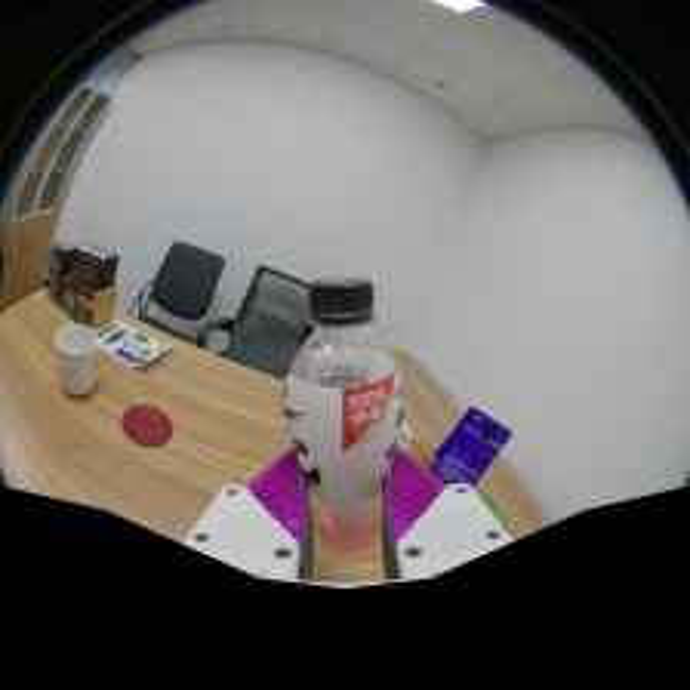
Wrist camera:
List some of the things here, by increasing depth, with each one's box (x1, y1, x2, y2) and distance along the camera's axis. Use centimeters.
1. red round coaster: [123, 407, 172, 447]; 31.4 cm
2. blue package: [431, 407, 511, 487]; 48.9 cm
3. black office chair: [197, 265, 314, 379]; 115.8 cm
4. black office chair: [129, 240, 225, 342]; 125.8 cm

